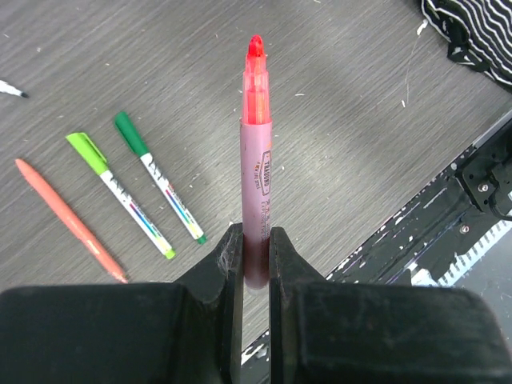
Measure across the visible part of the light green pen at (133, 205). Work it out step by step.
Physical span: about 13.9 cm
Edge pixels: (74, 134), (174, 254)
Span in pixels = sqrt((174 - 74)^2 + (254 - 134)^2) = 156 px
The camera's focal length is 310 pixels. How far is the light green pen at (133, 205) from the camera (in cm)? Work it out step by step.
Depth = focal length * physical span / span in pixels = 310 * 13.9 / 156 = 27.6 cm
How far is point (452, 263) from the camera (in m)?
0.389
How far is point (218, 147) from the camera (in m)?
0.307
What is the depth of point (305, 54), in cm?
31.8
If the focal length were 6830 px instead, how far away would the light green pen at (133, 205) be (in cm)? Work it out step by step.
Depth = focal length * physical span / span in pixels = 6830 * 13.9 / 156 = 608.6 cm
